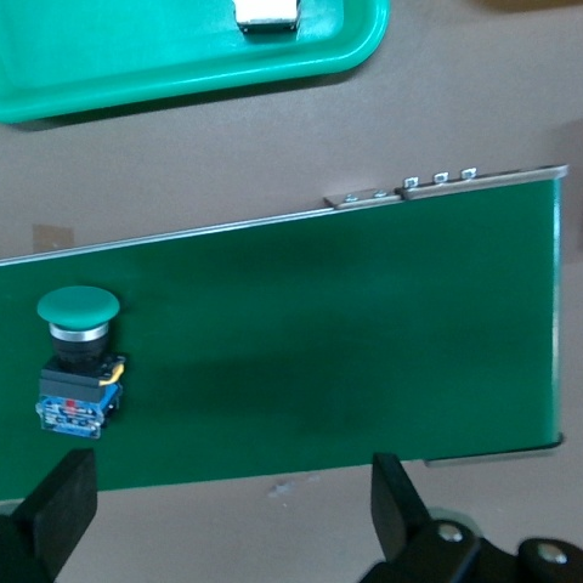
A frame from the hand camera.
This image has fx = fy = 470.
Out of the green-capped button and the green tray near (27, 60), closest to the camera is the green-capped button.
The real-world length of the green-capped button comes to approximately 4.2 cm.
In the real scene, the green-capped button near (75, 306) and the green tray near (27, 60) are separated by 16.6 cm, point to point.
